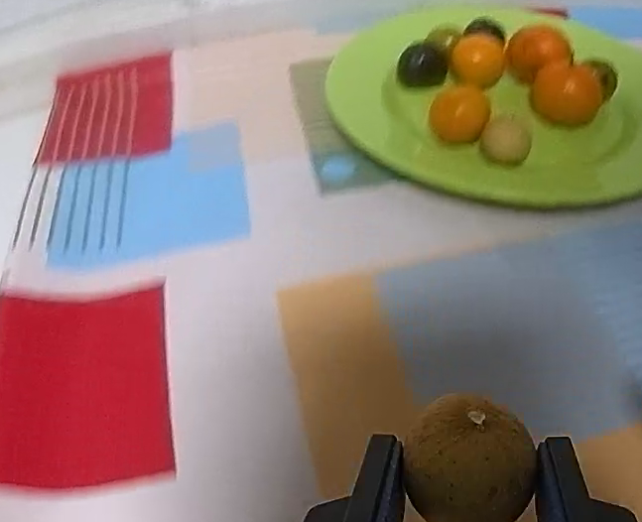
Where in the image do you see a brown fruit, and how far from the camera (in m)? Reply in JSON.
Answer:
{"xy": [468, 477], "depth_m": 0.100}

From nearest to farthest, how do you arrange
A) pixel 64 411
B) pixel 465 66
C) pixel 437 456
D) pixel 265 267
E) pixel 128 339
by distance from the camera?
1. pixel 437 456
2. pixel 64 411
3. pixel 128 339
4. pixel 265 267
5. pixel 465 66

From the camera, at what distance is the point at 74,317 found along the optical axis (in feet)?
0.852

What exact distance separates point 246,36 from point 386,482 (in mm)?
365

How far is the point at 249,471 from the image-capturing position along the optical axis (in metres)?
0.205

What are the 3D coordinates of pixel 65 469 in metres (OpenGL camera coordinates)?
(-0.100, -0.075, -0.208)

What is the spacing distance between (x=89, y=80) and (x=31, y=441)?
0.261 meters

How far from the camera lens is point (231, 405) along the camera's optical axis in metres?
0.225

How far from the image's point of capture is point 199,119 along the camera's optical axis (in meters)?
0.365

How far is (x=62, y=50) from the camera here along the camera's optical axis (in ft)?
1.261

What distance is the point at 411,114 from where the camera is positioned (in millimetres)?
337

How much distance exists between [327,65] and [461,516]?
33.7cm

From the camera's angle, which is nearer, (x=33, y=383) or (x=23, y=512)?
(x=23, y=512)

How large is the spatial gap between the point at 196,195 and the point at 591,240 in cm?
19.9

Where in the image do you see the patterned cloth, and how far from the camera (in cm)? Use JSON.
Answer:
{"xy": [78, 381], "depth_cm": 23.5}

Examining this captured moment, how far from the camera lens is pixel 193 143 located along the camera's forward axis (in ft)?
1.138

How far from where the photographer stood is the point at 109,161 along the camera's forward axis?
339 mm

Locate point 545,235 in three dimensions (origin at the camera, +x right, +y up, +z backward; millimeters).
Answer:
(104, 13, -271)

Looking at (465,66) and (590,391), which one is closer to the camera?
(590,391)

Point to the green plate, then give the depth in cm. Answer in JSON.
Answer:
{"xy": [635, 163], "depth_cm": 28.4}
